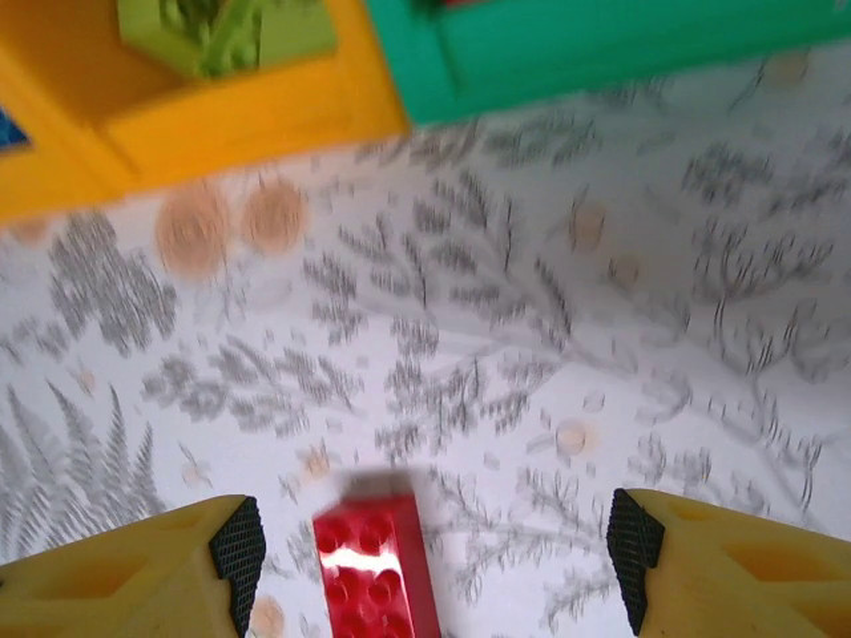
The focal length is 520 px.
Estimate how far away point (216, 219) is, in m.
0.216
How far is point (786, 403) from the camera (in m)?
0.145
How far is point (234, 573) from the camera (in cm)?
8.3
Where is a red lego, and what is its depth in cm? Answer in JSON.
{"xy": [370, 548], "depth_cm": 17.0}
